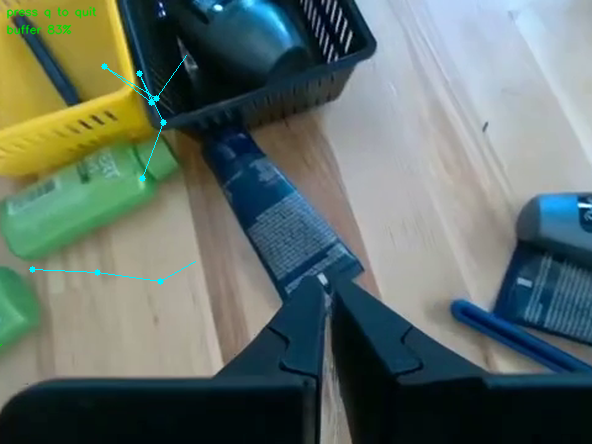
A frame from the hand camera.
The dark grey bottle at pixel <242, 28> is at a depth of twenty-one centimetres.
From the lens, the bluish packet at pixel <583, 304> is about nineteen centimetres away.
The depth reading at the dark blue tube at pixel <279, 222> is twenty centimetres.
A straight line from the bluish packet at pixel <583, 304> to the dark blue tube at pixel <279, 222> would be fifteen centimetres long.
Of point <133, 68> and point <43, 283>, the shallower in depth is point <133, 68>.
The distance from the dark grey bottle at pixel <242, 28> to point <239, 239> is eleven centimetres.
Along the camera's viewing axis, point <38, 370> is twenty-one centimetres out.
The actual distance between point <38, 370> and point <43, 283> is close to five centimetres.
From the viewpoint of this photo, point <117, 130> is twenty-two centimetres away.
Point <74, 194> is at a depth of twenty-one centimetres.
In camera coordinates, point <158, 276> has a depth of twenty-two centimetres.
